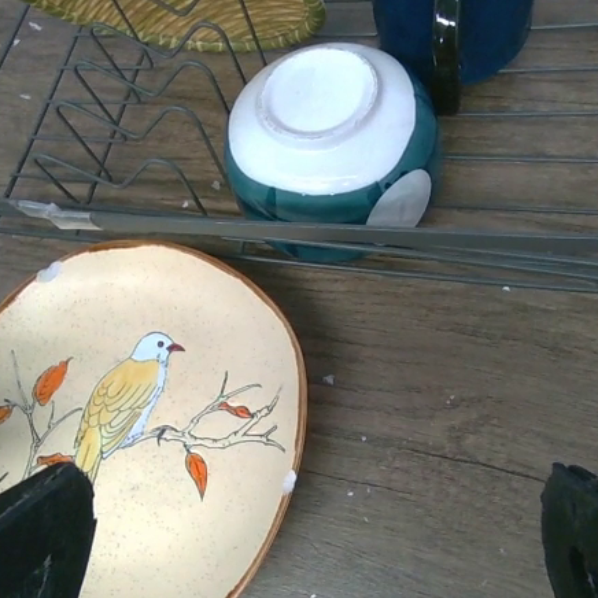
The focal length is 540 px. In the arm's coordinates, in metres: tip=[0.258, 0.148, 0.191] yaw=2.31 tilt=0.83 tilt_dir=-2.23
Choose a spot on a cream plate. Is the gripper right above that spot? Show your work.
Cream plate: pixel (133, 344)
Where the gripper would land: (383, 511)
Gap right in the image ≈ -0.130 m
Gap up in the image ≈ 0.083 m
Image right, in the arm's axes = (cos(yaw), sin(yaw)) = (cos(2.31), sin(2.31)) = (-0.674, 0.739)
Image up, in the arm's axes = (-sin(yaw), cos(yaw)) = (-0.739, -0.674)
Move = gap right · image right + gap up · image up = -0.130 · (-0.674, 0.739) + 0.083 · (-0.739, -0.674) = (0.026, -0.152) m
Goal = tip + move = (0.258, 0.148) + (0.026, -0.152) = (0.284, -0.004) m
Distance to move = √(0.026² + (-0.152)²) = 0.154 m
Lined up (within 0.02 m)? 0.154 ≥ 0.02, so no
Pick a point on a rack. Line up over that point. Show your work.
Rack: pixel (121, 159)
Where the gripper would land: (383, 511)
Gap right in the image ≈ -0.166 m
Gap up in the image ≈ 0.220 m
Image right, in the arm's axes = (cos(yaw), sin(yaw)) = (cos(2.31), sin(2.31)) = (-0.674, 0.739)
Image up, in the arm's axes = (-sin(yaw), cos(yaw)) = (-0.739, -0.674)
Move = gap right · image right + gap up · image up = -0.166 · (-0.674, 0.739) + 0.220 · (-0.739, -0.674) = (-0.051, -0.271) m
Goal = tip + move = (0.258, 0.148) + (-0.051, -0.271) = (0.207, -0.123) m
Distance to move = √((-0.051)² + (-0.271)²) = 0.276 m
Lined up before the move (within 0.02 m)? 0.276 ≥ 0.02, so no
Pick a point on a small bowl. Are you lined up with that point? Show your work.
Small bowl: pixel (333, 133)
Where the gripper would land: (383, 511)
Gap right in the image ≈ -0.009 m
Gap up in the image ≈ 0.156 m
Image right, in the arm's axes = (cos(yaw), sin(yaw)) = (cos(2.31), sin(2.31)) = (-0.674, 0.739)
Image up, in the arm's axes = (-sin(yaw), cos(yaw)) = (-0.739, -0.674)
Move = gap right · image right + gap up · image up = -0.009 · (-0.674, 0.739) + 0.156 · (-0.739, -0.674) = (-0.109, -0.112) m
Goal = tip + move = (0.258, 0.148) + (-0.109, -0.112) = (0.149, 0.036) m
Distance to move = √((-0.109)² + (-0.112)²) = 0.156 m
Lined up (within 0.02 m)? 0.156 ≥ 0.02, so no
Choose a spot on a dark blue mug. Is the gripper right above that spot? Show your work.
Dark blue mug: pixel (456, 29)
Where the gripper would land: (383, 511)
Gap right in the image ≈ 0.048 m
Gap up in the image ≈ 0.209 m
Image right, in the arm's axes = (cos(yaw), sin(yaw)) = (cos(2.31), sin(2.31)) = (-0.674, 0.739)
Image up, in the arm's axes = (-sin(yaw), cos(yaw)) = (-0.739, -0.674)
Move = gap right · image right + gap up · image up = 0.048 · (-0.674, 0.739) + 0.209 · (-0.739, -0.674) = (-0.187, -0.105) m
Goal = tip + move = (0.258, 0.148) + (-0.187, -0.105) = (0.071, 0.043) m
Distance to move = √((-0.187)² + (-0.105)²) = 0.214 m
Lined up (within 0.02 m)? 0.214 ≥ 0.02, so no
